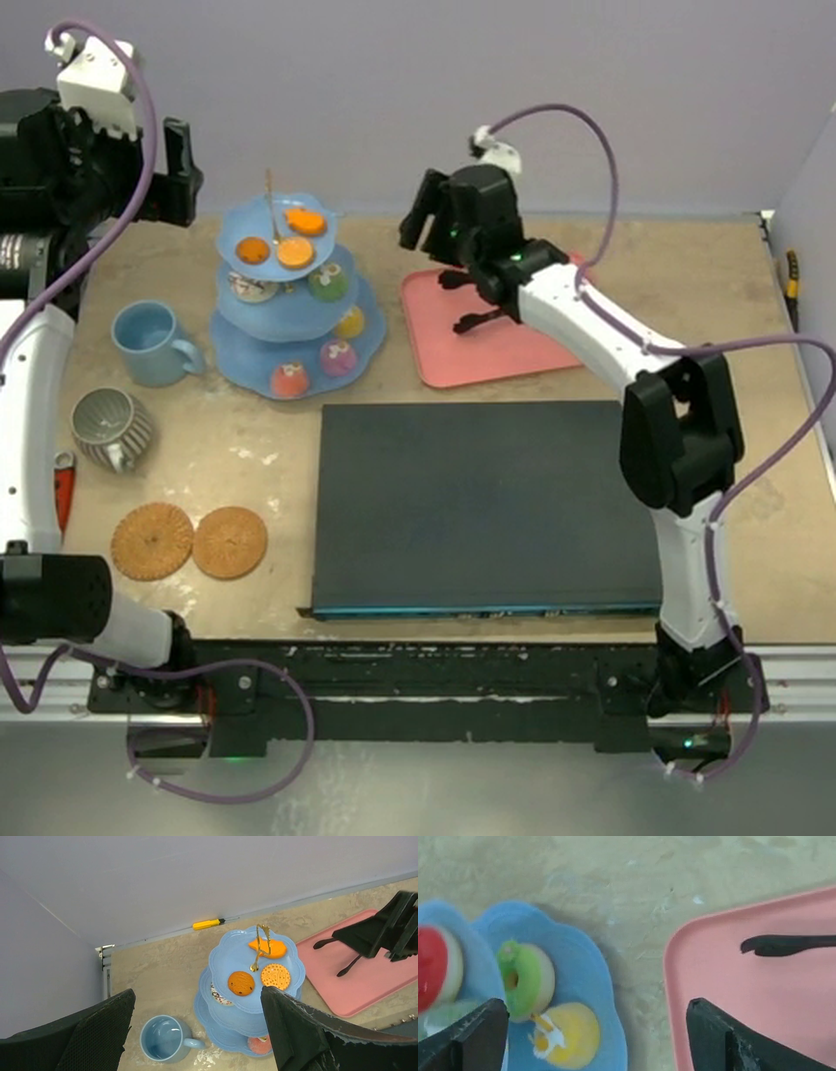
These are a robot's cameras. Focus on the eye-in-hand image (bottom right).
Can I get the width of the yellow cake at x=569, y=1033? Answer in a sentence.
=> The estimated width of the yellow cake at x=569, y=1033 is 0.053 metres.
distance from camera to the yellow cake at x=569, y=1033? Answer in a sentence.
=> From the lens, the yellow cake at x=569, y=1033 is about 0.327 metres away.
